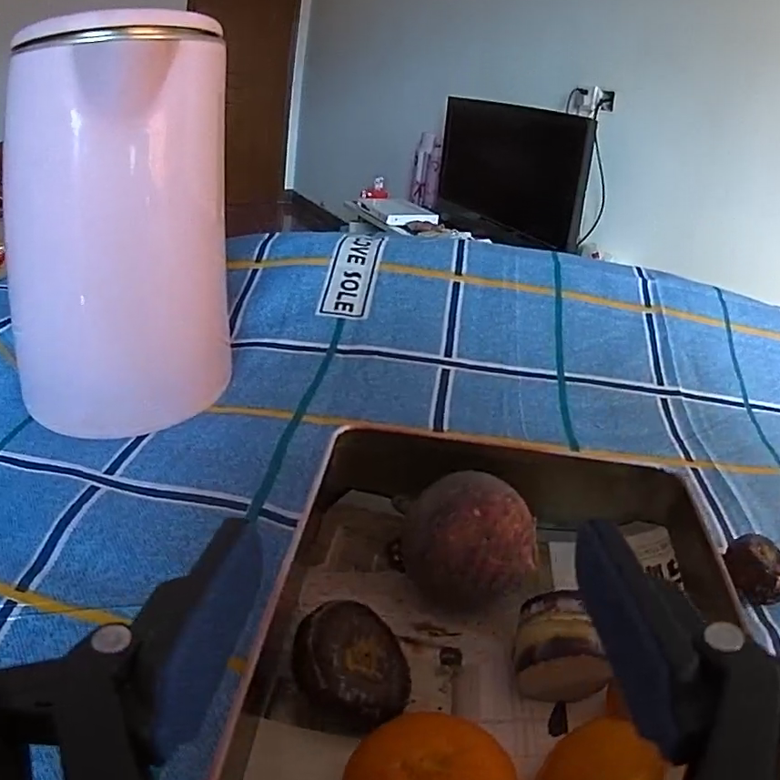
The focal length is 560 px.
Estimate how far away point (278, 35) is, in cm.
360.9
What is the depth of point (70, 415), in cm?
25.6
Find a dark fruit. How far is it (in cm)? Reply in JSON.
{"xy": [470, 542], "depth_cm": 18.1}
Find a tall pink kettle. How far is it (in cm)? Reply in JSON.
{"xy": [116, 99], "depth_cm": 19.5}
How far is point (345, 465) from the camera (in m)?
0.23
